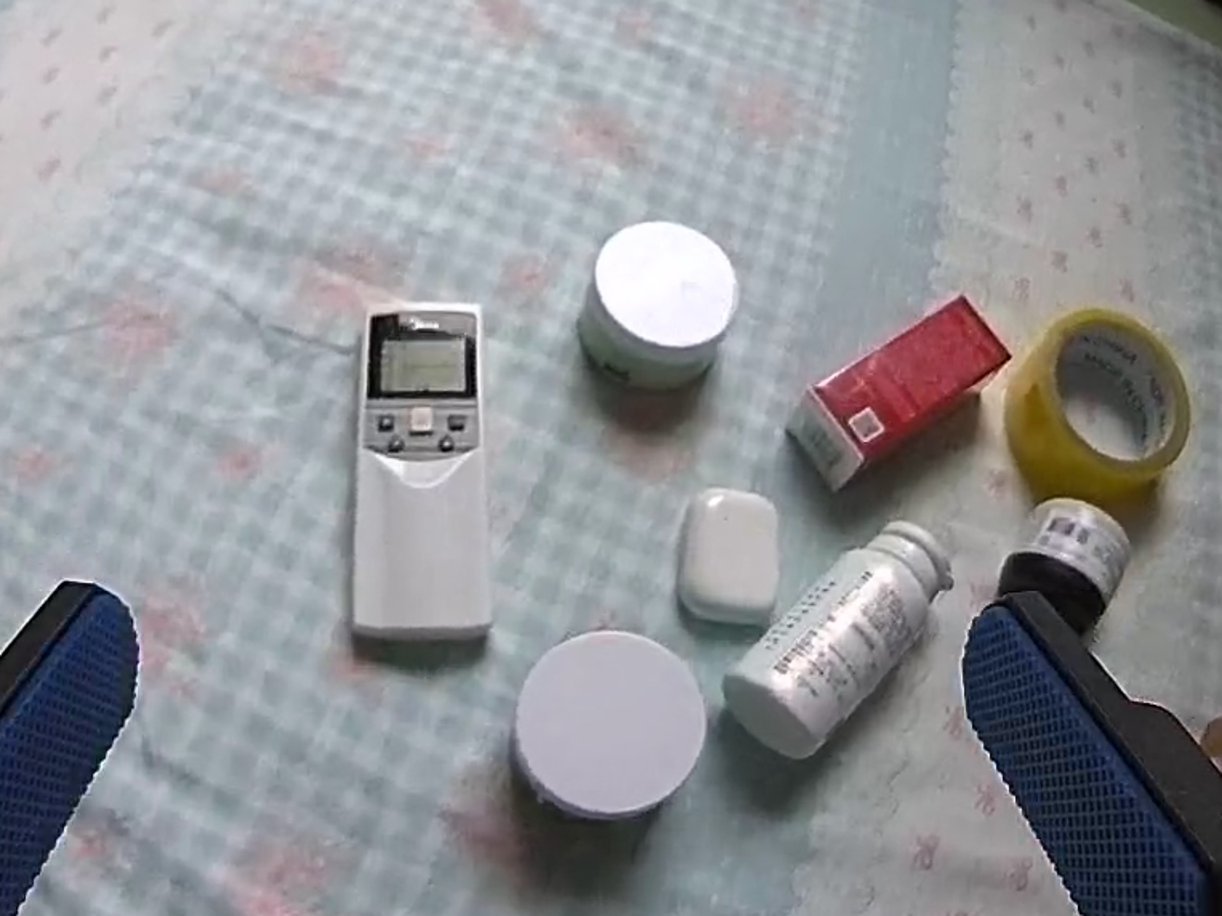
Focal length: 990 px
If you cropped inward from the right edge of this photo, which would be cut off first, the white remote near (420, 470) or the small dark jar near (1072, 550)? The small dark jar.
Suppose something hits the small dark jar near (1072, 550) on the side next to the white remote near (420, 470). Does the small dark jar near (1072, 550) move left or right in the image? Right.
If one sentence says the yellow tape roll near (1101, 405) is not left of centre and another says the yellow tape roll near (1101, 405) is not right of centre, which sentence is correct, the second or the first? The first.
